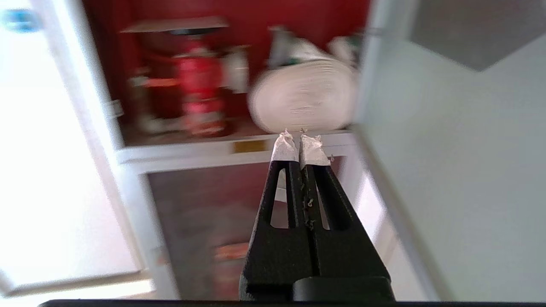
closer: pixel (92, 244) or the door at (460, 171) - The door at (460, 171)
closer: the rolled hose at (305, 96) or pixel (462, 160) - Pixel (462, 160)
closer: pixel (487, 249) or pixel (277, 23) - Pixel (487, 249)
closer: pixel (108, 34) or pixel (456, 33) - Pixel (456, 33)
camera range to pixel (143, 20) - 65.6 centimetres
